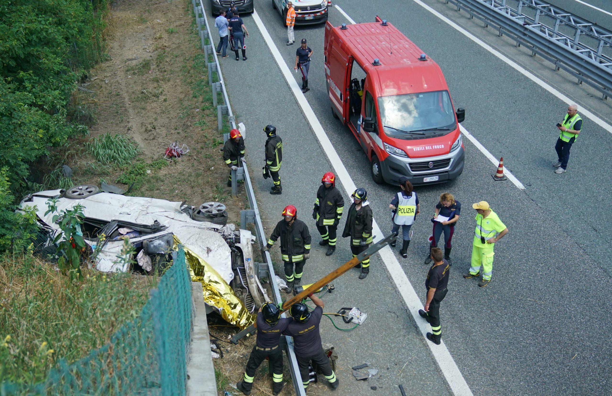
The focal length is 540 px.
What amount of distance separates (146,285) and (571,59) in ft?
46.5

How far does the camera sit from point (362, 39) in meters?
13.8

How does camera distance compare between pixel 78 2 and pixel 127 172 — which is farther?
pixel 78 2

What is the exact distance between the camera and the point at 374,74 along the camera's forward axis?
12359mm

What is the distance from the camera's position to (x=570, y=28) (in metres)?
19.0

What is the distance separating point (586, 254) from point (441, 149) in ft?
11.4

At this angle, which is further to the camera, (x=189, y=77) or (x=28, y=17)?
(x=189, y=77)

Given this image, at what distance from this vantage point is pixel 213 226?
984cm

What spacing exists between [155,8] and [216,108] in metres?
11.6

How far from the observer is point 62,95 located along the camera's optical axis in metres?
13.3

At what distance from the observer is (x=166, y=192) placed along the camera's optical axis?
12391 mm

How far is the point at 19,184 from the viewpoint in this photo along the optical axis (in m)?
12.1

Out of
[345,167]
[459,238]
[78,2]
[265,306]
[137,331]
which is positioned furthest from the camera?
[78,2]

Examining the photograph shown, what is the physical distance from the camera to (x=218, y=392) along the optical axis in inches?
284

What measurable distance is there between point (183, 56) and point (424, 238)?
40.8ft

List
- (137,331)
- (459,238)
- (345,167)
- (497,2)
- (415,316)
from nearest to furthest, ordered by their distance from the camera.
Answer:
(137,331) → (415,316) → (459,238) → (345,167) → (497,2)

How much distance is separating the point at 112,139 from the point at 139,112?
95.1 inches

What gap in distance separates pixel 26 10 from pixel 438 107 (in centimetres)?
947

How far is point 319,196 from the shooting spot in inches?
395

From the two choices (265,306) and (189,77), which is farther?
(189,77)

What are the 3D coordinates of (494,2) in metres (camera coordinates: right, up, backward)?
(6.75, 7.04, -19.50)

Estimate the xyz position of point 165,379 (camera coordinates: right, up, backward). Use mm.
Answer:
(-1193, -1538, -4605)

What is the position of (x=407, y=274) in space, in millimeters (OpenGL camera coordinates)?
(1820, -1366, -9742)
